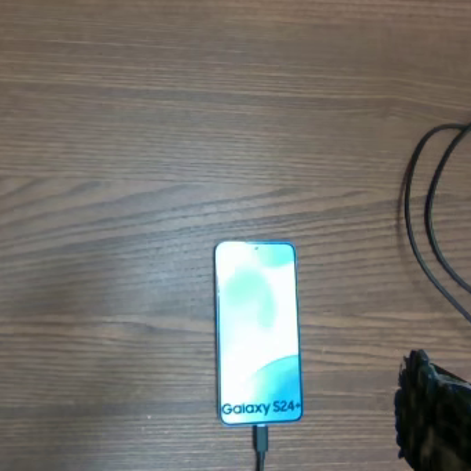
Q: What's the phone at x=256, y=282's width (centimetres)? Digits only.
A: 7.4
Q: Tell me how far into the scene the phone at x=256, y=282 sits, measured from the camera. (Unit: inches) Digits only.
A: 16.0
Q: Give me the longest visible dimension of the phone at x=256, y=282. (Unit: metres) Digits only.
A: 0.157
